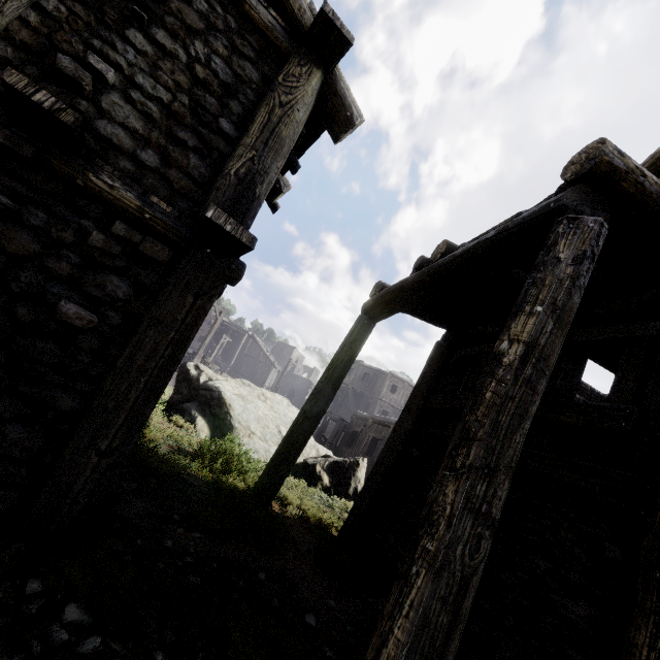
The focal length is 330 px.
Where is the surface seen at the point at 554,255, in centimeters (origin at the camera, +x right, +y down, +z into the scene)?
(184, -61, 271)

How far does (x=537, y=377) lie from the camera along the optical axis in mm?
2330

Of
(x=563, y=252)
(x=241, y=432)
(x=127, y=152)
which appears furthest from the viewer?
(x=241, y=432)

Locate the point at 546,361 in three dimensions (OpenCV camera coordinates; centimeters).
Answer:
(155, 23, 238)

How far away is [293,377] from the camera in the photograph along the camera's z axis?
61625mm

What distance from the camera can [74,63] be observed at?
9.53 feet

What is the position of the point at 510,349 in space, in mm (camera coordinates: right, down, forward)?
(1345, 142, 2453)

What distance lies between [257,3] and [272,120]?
1437mm

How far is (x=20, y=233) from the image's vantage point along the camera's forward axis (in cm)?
271

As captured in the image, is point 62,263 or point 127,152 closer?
point 62,263

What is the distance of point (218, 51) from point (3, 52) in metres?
1.93

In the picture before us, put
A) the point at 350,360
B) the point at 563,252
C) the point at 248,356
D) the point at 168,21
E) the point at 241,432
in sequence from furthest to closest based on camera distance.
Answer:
the point at 248,356
the point at 241,432
the point at 350,360
the point at 168,21
the point at 563,252

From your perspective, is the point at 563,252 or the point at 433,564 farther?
the point at 563,252

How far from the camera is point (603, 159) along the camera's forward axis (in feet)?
9.52

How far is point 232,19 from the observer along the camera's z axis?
3822 millimetres

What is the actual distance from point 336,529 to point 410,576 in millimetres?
5845

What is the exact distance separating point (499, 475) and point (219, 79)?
184 inches

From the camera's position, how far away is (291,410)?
45.2 feet

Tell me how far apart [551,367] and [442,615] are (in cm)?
173

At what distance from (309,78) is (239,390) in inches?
407

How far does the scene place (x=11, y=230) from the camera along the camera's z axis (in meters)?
2.68

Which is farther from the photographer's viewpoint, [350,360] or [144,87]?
[350,360]

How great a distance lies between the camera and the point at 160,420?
9109mm
